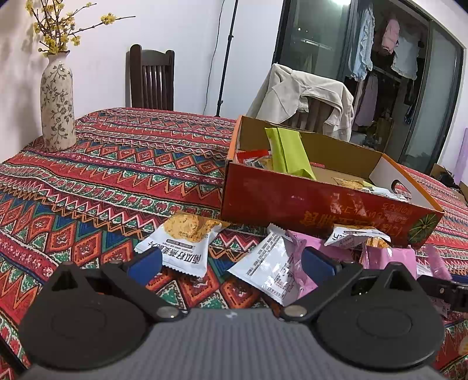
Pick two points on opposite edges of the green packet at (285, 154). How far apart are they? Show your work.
True size ≈ 4.3 cm
Edge pixels: (271, 157), (305, 151)
Size in pixels = √((305 - 271)² + (157 - 151)²) = 35 px
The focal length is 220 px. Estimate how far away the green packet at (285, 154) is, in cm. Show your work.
Depth = focal length · true size / size in pixels = 220 · 4.3 / 35 = 27.0 cm
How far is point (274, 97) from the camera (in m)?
1.065
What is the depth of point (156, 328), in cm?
5.0
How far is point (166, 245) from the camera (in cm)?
18.5
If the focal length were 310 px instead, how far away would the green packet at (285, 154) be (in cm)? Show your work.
Depth = focal length · true size / size in pixels = 310 · 4.3 / 35 = 38.1 cm
